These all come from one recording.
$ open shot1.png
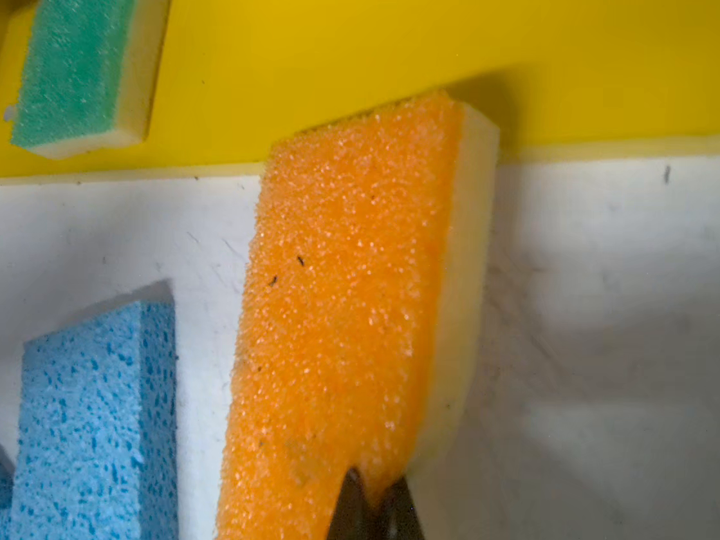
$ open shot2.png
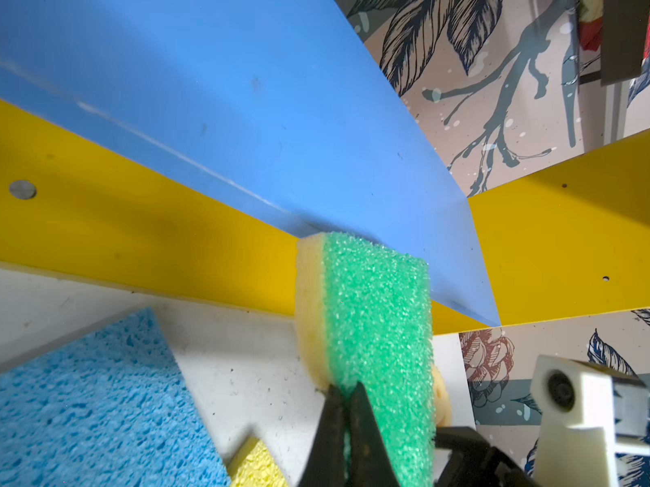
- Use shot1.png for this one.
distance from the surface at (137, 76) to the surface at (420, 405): 0.17 m
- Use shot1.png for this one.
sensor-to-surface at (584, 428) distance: 0.11 m
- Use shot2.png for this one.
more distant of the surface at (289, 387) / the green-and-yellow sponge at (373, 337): the surface at (289, 387)
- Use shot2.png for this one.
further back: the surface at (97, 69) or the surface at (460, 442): the surface at (460, 442)
